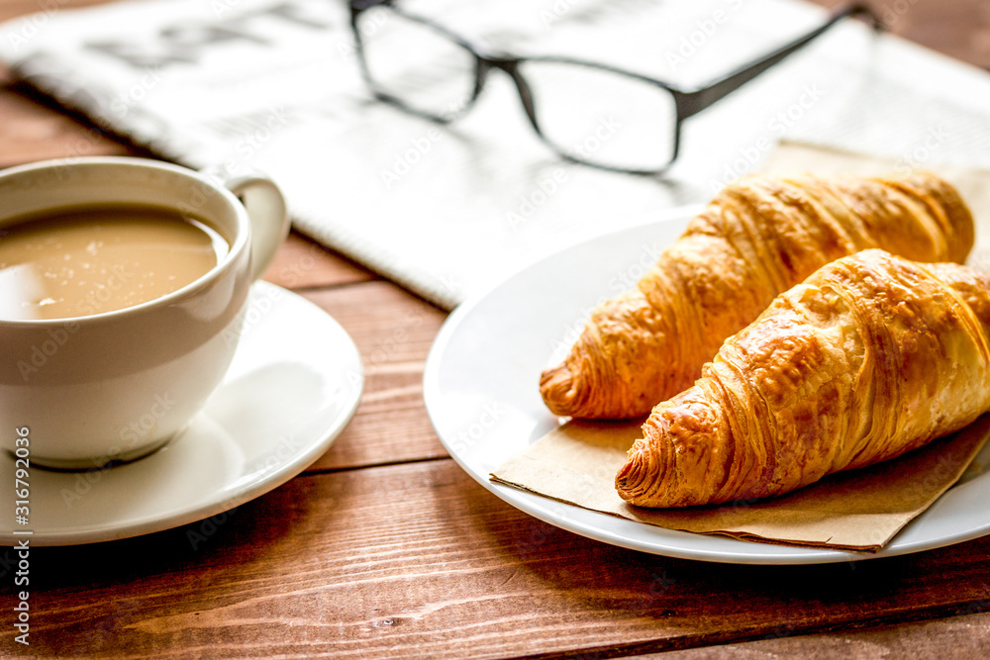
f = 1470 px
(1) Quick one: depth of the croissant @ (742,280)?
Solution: About 16.2 inches
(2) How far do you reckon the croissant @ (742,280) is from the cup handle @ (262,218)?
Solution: About 5.6 inches
